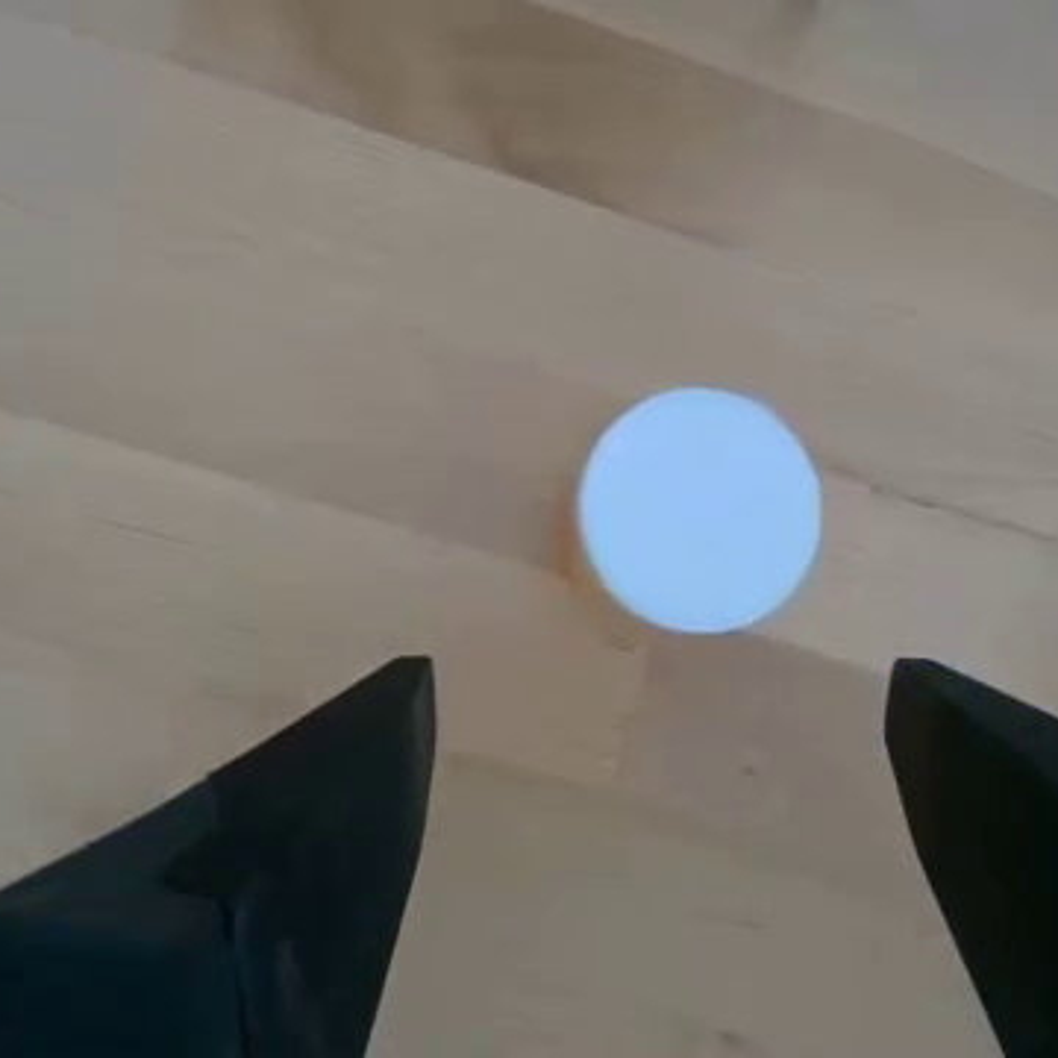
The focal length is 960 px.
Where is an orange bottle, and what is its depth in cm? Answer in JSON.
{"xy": [697, 512], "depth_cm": 17.3}
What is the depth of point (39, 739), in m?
0.218
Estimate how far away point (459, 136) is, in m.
0.240
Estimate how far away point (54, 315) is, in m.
0.225
